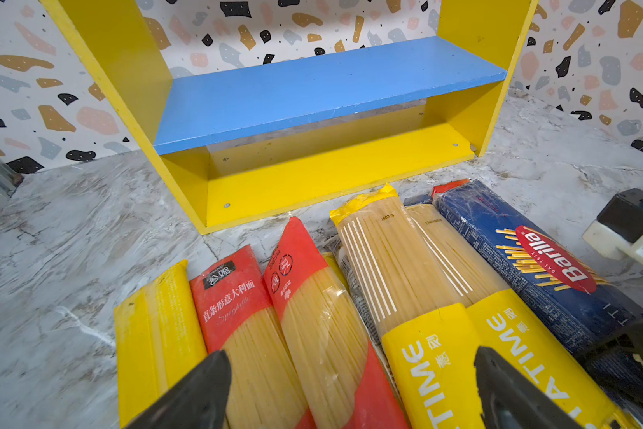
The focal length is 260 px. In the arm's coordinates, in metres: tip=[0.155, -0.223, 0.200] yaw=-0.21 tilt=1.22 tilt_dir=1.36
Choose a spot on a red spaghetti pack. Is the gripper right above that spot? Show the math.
Red spaghetti pack: pixel (355, 407)
Spot straight below the gripper: (352, 426)
Offset right in the picture ~ 0.003 m
Offset up in the picture ~ 0.011 m
Picture right, in the arm's axes = (cos(yaw), sin(yaw)) = (cos(-0.21), sin(-0.21)) = (0.978, -0.208)
Picture up, in the arm's axes = (-sin(yaw), cos(yaw)) = (0.208, 0.978)
Move = offset right * picture right + offset up * picture up = 0.003 * (0.978, -0.208) + 0.011 * (0.208, 0.978) = (0.005, 0.010) m
Target = tip + move = (0.155, -0.223) + (0.005, 0.010) = (0.160, -0.213) m
Distance to move = sqrt(0.005**2 + 0.010**2) = 0.011 m
Lined up (within 0.02 m)? 0.011 < 0.02, so yes
